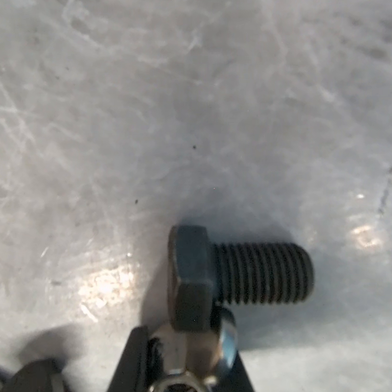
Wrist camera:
Operator: Depth-wise, which is further back, the spot at <119, 14> or the spot at <37, 341>?
Robot: spot at <37, 341>
Operator: Depth-wise, the spot at <64, 21> or the spot at <377, 336>: which comes first?
Robot: spot at <64, 21>
Operator: what depth is the spot at <382, 200> at
Use mm. Leave out the unit.
Robot: 83
Operator: Measure the spot at <64, 21> to the spot at <377, 336>, straight line. Use mm. Leave out the unit.
Robot: 115
Operator: Between the spot at <179, 171> and the spot at <37, 341>, how far is it in mm? Leave out the unit.
Robot: 72
Operator: What distance is the spot at <179, 171> from the camera at in mm? Leave out the unit.
Robot: 83
Operator: Estimate the camera's range to the spot at <300, 237>. Use mm. Leave out the unit.
Robot: 88
